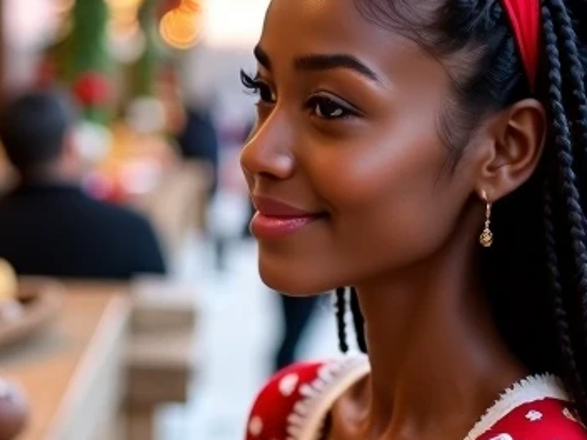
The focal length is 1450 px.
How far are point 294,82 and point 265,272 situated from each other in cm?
16

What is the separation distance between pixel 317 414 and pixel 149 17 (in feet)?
37.7

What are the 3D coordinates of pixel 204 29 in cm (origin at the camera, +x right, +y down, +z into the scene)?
(-175, -372, 2839)

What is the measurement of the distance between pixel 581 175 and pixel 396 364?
235 mm

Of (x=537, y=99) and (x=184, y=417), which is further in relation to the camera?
(x=184, y=417)

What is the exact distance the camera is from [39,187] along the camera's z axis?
448 cm

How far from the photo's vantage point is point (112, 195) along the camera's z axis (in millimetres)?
6769

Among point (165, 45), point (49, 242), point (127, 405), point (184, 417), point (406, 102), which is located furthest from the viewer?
point (165, 45)

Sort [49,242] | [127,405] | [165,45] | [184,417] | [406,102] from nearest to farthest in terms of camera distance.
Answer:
1. [406,102]
2. [127,405]
3. [49,242]
4. [184,417]
5. [165,45]

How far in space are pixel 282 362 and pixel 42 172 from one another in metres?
2.62

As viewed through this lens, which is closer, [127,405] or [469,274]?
[469,274]

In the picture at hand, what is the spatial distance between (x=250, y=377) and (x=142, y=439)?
3994 millimetres

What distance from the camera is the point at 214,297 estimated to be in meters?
10.8

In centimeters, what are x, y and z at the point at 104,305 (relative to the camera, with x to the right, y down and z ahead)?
(-45, 20, 339)

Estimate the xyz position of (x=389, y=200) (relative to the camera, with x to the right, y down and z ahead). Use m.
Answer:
(0.07, -0.01, 1.15)

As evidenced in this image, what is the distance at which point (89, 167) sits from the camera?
7.22 meters

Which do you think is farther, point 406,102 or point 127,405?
point 127,405

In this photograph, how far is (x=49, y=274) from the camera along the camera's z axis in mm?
4398

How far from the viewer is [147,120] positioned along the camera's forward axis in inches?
490

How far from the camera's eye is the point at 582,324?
1.16m

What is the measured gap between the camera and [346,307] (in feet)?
5.00

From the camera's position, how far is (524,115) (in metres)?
1.16

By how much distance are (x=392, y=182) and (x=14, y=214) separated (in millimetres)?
3423
